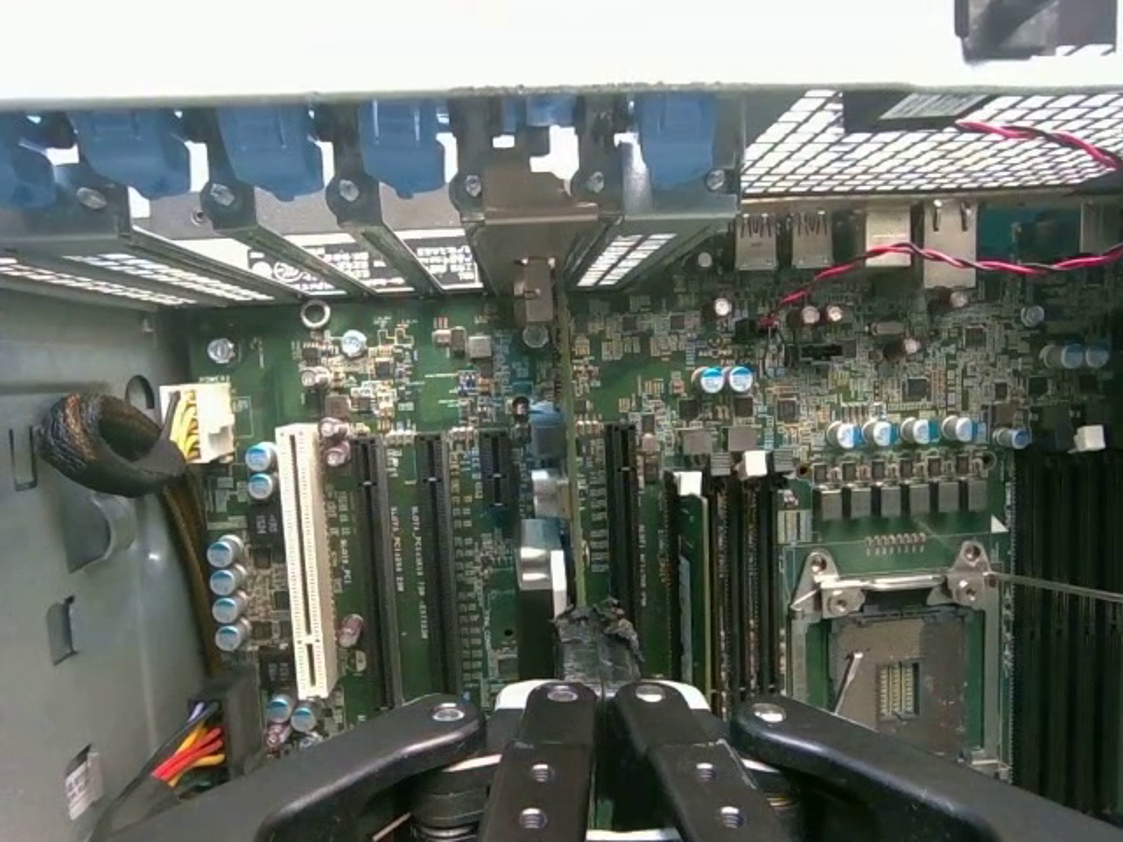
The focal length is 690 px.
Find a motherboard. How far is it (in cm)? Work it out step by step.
Location: (762, 483)
Edge pixels: (206, 485), (1013, 510)
Size in the image = sqrt((1013 - 206)^2 + (510 - 485)^2) = 807 px
Actual size ≈ 27.4 cm
Depth = focal length * actual size / size in the image = 690 * 27.4 / 807 = 23.4 cm
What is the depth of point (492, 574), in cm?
23.0
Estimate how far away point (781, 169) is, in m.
0.166
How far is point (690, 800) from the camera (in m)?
0.079
